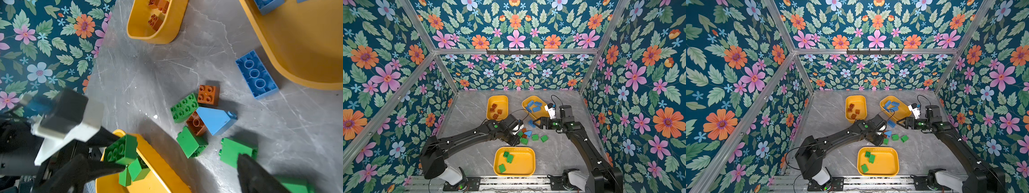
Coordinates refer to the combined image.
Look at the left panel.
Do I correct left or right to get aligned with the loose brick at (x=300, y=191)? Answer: From the hand's current position, the loose brick at (x=300, y=191) is to the right.
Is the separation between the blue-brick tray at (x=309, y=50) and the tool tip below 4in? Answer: No
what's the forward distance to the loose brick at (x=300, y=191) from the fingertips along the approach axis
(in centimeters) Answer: In the pointing direction, the distance still to close between the jaws and the loose brick at (x=300, y=191) is 2.9cm.
